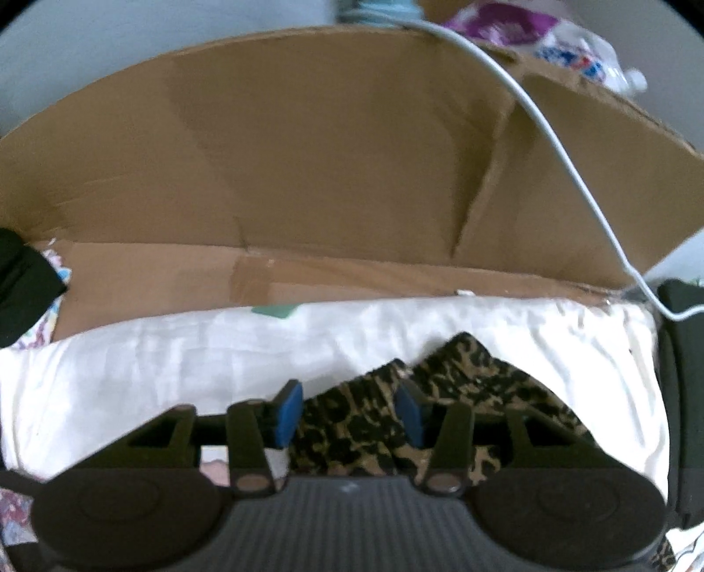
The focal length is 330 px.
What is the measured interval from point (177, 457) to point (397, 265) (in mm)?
272

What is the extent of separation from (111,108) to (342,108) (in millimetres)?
207

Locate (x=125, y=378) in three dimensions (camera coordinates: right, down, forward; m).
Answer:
(-0.216, 0.070, 0.244)

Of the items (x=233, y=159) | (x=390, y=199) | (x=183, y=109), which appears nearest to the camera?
(x=183, y=109)

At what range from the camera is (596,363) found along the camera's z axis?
0.801 feet

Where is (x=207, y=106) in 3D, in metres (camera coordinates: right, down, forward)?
(-0.113, -0.156, 0.198)

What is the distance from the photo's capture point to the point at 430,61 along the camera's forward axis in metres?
0.162

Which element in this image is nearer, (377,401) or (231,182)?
(377,401)

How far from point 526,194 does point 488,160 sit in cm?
5.6

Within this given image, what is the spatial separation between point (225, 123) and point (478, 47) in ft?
0.644

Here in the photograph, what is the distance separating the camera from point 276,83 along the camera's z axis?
7.30 inches

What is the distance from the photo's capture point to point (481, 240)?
313mm

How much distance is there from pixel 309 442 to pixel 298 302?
0.127 m

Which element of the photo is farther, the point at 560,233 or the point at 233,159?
the point at 560,233

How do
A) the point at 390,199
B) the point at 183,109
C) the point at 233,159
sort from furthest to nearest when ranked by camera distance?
the point at 390,199 > the point at 233,159 > the point at 183,109

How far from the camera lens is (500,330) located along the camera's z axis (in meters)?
0.266

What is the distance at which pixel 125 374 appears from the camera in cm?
24.6

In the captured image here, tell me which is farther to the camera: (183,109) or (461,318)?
(461,318)

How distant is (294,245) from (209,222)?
10.2 centimetres

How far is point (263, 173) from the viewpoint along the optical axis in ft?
0.869

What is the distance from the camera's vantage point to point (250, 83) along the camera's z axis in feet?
0.603

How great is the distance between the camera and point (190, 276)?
0.316m

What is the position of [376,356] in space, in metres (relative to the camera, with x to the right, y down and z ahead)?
(0.020, 0.042, 0.262)
